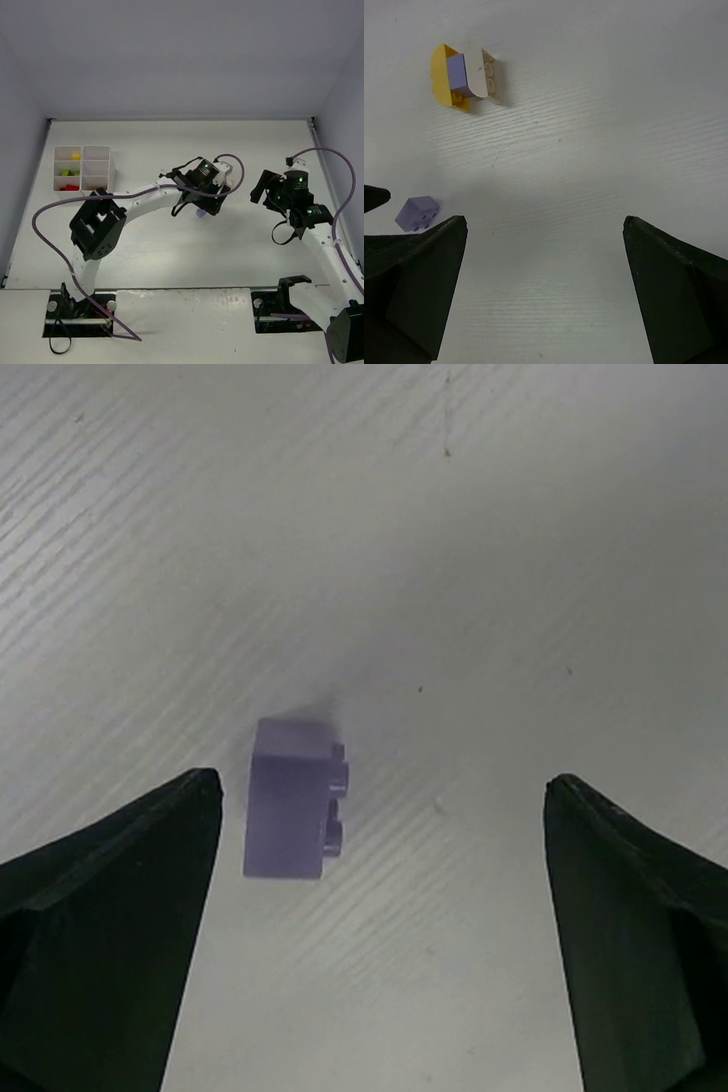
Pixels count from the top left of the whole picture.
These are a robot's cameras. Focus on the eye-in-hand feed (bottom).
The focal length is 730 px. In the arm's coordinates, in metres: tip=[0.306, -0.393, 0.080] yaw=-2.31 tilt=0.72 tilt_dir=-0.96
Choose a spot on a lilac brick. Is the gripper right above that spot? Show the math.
Lilac brick: pixel (293, 800)
Where the gripper would land: (348, 732)
Offset right in the image ≈ -0.016 m
Offset up in the image ≈ -0.009 m
Image right, in the arm's axes = (cos(yaw), sin(yaw)) = (cos(-2.31), sin(-2.31)) = (-0.674, -0.739)
Image up, in the arm's axes = (-sin(yaw), cos(yaw)) = (0.739, -0.674)
Move = offset right × image right + offset up × image up = -0.016 × (-0.674, -0.739) + (-0.009) × (0.739, -0.674) = (0.004, 0.018) m
New position = tip + move = (0.306, -0.393) + (0.004, 0.018) = (0.310, -0.375) m
Length of the move = √(0.004² + 0.018²) = 0.018 m
Lined up (within 0.02 m)? 0.018 < 0.02, so yes
